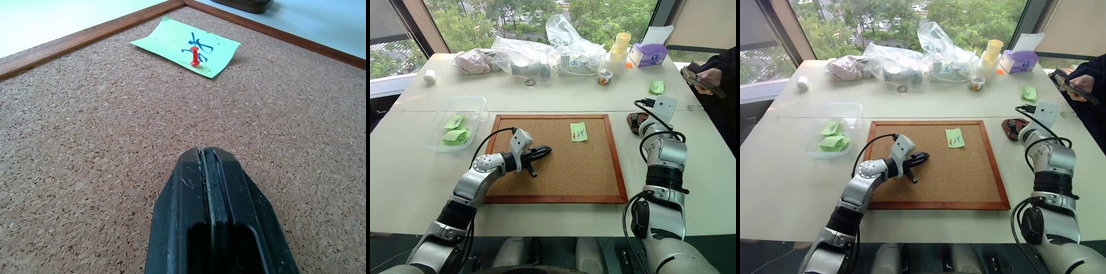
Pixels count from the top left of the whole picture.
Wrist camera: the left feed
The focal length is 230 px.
**Question:** the camera and the red pin at column 195, row 57 less than 3.3 in apart? Yes or no?
**Answer:** no

**Question:** Which one's further back, point column 208, row 75 or point column 258, row 9?
**Answer:** That would be point column 258, row 9.

**Question:** From point column 163, row 96, how far is the red pin at column 195, row 57? Roughly is fine.
**Answer:** It comes to 2 in.

**Question:** What depth would a depth sensor at the camera report for point column 6, row 86? Roughly is fine.
**Answer:** 5 in.

**Question:** which of point column 163, row 96 and point column 337, row 239 does the camera see from farther away
**Answer:** Point column 163, row 96 is farther.

